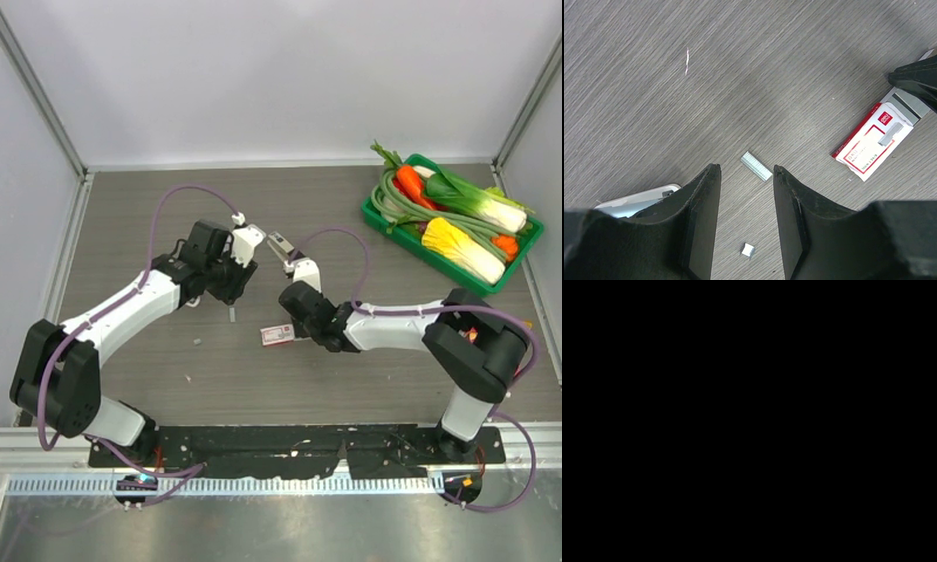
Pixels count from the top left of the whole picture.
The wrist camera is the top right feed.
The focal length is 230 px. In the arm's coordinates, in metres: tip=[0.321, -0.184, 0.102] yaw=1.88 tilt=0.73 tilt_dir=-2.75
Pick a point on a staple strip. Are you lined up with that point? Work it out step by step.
Staple strip: pixel (756, 166)
Where the gripper would land if it went straight down: (753, 146)
Gap right in the picture: about 0.004 m
Gap up in the picture: about -0.020 m
Picture right, in the arm's axes = (cos(yaw), sin(yaw)) = (cos(1.88), sin(1.88)) = (-0.304, 0.953)
Picture up, in the arm's axes = (-sin(yaw), cos(yaw)) = (-0.953, -0.304)
Move = gap right * picture right + gap up * picture up = 0.004 * (-0.304, 0.953) + (-0.020) * (-0.953, -0.304) = (0.018, 0.010) m
New position = tip + move = (0.321, -0.184) + (0.018, 0.010) = (0.339, -0.174) m
Distance to move = sqrt(0.018^2 + 0.010^2) = 0.021 m
Lined up (within 0.02 m)? 0.021 >= 0.02, so no
